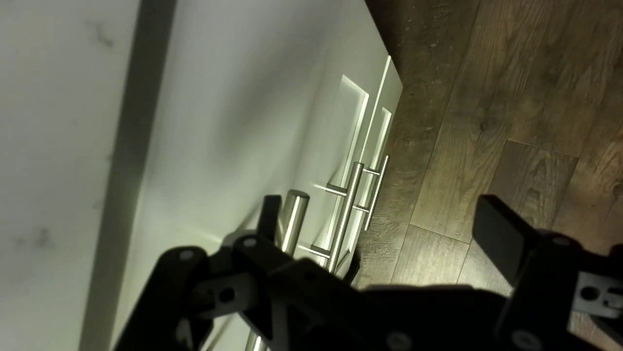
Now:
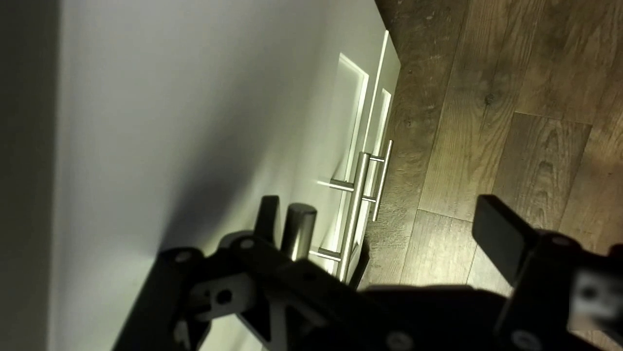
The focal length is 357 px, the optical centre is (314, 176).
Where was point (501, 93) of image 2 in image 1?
[496, 121]
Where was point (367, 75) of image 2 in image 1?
[367, 94]
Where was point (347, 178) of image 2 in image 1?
[342, 185]
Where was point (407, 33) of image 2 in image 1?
[411, 58]
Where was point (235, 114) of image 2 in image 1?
[254, 118]
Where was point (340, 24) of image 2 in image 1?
[344, 50]
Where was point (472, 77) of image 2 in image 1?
[470, 103]
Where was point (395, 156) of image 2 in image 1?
[392, 171]
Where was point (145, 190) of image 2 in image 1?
[191, 164]
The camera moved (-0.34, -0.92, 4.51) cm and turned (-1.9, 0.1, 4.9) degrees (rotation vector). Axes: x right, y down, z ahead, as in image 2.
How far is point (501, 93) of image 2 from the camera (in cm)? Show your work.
In image 1: (496, 121)
Lens distortion: small
Corrected for the turn = (496, 121) rotated by (1.9, -0.1, -4.9) degrees = (490, 93)
Shift in x = 490 - 501 = -11 px
Pixels from centre = 490 - 314 = 176 px
Depth = (focal length × move right - pixels from centre × move ahead) / shift = (357 × (-0.34) - 176 × 4.51) / (-11) = (-121.38 - 793.76) / (-11) = -915.14 / (-11) = 83.2 cm
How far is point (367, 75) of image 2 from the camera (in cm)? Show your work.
In image 1: (367, 94)
Lens distortion: small
Corrected for the turn = (367, 94) rotated by (1.9, -0.1, -4.9) degrees = (359, 77)
Shift in x = 359 - 367 = -8 px, too small to triangulate
Estimated depth ≈ 43.0 cm
